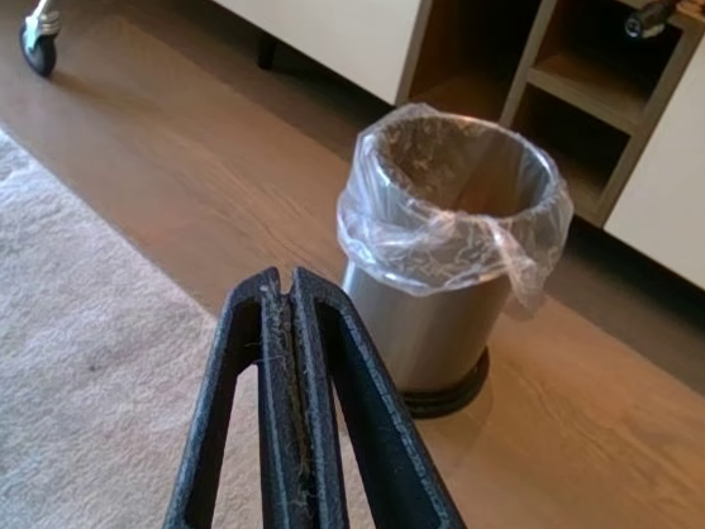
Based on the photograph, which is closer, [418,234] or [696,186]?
[418,234]

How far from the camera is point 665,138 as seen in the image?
111.0cm

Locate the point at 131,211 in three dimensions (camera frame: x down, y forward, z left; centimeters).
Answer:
(-7.9, 125.7, 34.2)

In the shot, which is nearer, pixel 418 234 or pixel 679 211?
pixel 418 234

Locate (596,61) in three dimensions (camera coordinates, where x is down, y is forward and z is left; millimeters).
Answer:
(-269, 1221, -321)

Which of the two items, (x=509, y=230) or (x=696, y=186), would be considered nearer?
(x=509, y=230)

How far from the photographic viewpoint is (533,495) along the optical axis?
997mm

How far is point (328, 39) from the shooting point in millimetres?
1446

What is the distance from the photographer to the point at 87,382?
38.87 inches

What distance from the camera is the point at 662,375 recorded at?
1.19 m

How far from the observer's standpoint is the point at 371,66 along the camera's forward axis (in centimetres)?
140.7

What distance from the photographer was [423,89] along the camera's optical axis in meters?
1.39

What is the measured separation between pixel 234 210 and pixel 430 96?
0.36 m

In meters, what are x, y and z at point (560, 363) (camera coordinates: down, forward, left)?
(0.139, 1.172, -0.273)

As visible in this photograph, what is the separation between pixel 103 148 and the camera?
1363 millimetres

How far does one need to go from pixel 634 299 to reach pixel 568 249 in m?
0.12

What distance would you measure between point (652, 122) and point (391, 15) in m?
0.43

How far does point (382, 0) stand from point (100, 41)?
61.2 cm

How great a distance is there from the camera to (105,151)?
4.474ft

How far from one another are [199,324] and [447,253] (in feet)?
1.34

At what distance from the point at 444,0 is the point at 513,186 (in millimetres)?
414
